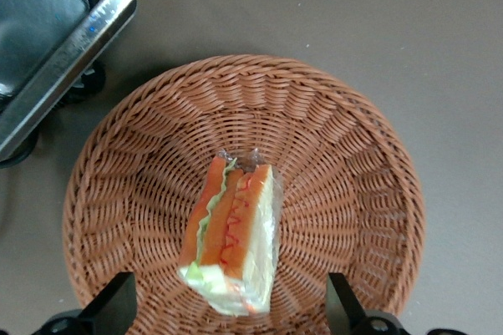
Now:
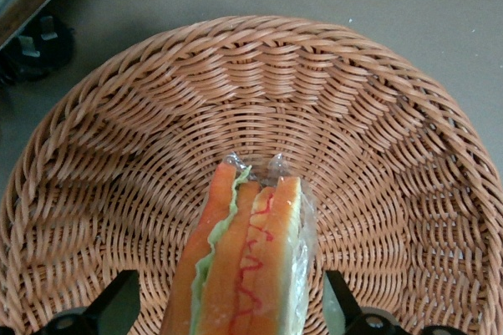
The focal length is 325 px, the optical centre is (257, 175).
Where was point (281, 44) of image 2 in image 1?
[251, 73]
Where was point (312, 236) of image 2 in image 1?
[279, 205]
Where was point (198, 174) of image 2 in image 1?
[199, 165]
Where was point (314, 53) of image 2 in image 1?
[275, 78]
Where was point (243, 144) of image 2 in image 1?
[231, 142]
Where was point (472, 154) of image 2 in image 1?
[392, 144]
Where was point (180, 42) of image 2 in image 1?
[182, 76]
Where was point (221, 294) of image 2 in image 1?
[215, 237]
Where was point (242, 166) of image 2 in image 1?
[230, 159]
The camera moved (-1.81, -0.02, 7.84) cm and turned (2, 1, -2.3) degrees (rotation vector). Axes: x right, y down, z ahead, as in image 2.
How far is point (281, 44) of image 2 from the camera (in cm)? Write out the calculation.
Same point in image 1: (251, 73)
Lens distortion: small
With the camera's turn undone = (251, 73) rotated by (-2, -1, 2.3) degrees = (249, 85)
Disparity in y = 85 - 44 = 41 px
Pixels from centre = 85 - 175 = -90 px
Depth = (focal length * move down - pixels from centre * move ahead) / disparity = (325 * (-0.02) - (-90) * 7.84) / 41 = (-6.5 - (-705.6)) / 41 = 699.1 / 41 = 17.1 cm
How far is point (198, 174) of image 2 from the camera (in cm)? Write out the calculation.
Same point in image 1: (199, 165)
Lens distortion: small
With the camera's turn undone = (199, 165) rotated by (-2, -1, 2.3) degrees = (193, 174)
Disparity in x = 193 - 198 = -5 px, too small to triangulate
Depth by eye: about 21.1 cm
